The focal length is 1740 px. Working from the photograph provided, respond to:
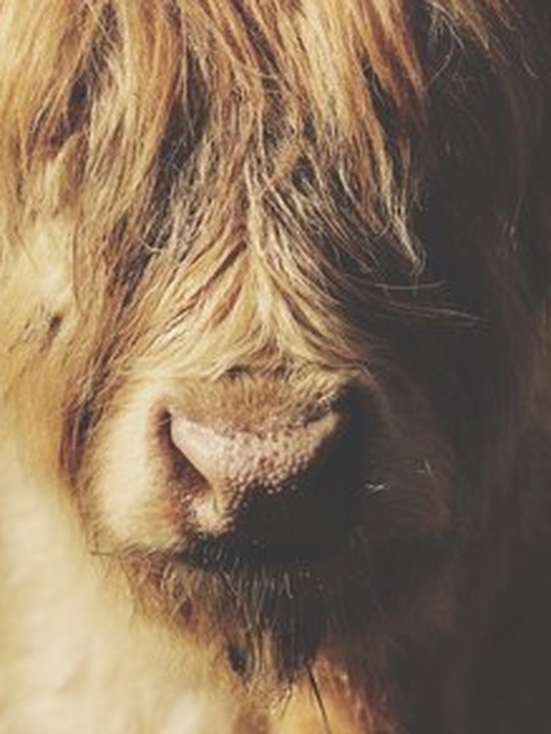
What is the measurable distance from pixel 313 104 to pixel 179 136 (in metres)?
0.15

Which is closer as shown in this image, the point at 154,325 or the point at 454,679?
the point at 154,325

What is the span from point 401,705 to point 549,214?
0.68 meters

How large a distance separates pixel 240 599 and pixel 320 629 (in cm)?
13

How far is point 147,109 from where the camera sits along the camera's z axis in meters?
1.93

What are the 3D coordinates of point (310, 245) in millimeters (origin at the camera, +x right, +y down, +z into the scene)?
(39, -135, 1932)

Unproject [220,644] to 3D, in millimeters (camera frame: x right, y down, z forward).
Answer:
(-68, 340, 2131)

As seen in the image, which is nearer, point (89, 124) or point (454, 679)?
point (89, 124)

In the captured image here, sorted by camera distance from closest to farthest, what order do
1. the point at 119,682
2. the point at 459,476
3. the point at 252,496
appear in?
the point at 252,496, the point at 459,476, the point at 119,682

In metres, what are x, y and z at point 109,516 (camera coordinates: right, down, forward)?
(-0.19, 0.17, 1.95)

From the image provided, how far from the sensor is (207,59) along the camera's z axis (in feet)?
6.37

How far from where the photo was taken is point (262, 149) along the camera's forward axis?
1.94 meters

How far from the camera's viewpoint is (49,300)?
6.88 feet

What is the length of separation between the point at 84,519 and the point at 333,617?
1.05 ft

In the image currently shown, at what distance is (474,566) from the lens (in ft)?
7.73

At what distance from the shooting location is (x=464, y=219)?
2.07 meters

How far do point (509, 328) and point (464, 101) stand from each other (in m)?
0.30

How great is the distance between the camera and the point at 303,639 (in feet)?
6.86

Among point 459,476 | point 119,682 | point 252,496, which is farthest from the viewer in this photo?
point 119,682

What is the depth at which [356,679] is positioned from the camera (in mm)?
2302

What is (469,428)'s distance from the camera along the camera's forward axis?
2.14 meters

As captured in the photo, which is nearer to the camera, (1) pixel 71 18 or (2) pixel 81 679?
(1) pixel 71 18

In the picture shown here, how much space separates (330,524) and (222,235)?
342 millimetres
